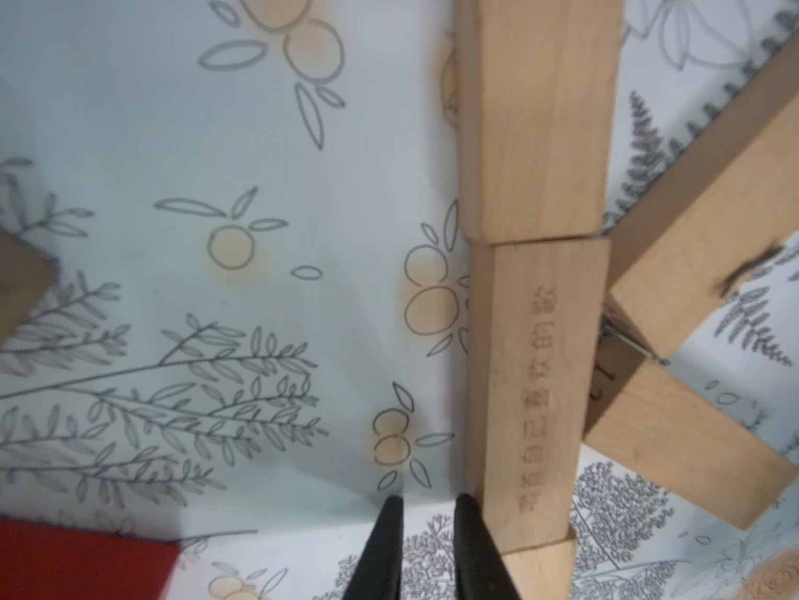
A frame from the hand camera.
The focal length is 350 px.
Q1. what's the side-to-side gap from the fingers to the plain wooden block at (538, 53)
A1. 1.8 centimetres to the right

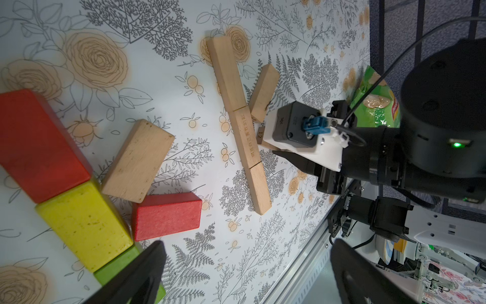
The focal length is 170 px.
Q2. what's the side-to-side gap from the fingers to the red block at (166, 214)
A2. 7.2 centimetres to the left

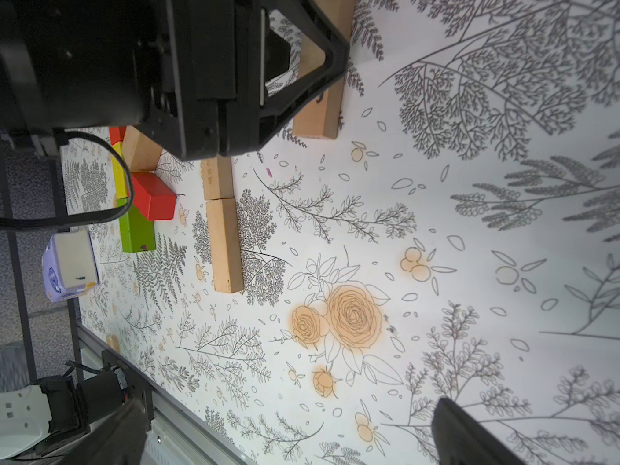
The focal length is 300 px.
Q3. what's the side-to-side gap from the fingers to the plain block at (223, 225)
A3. 5.3 centimetres to the left

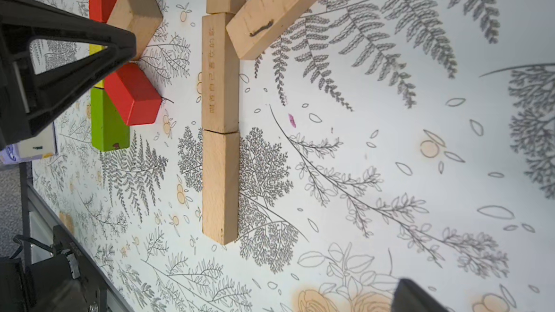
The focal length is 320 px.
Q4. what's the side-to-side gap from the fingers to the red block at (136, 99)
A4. 8.7 centimetres to the left

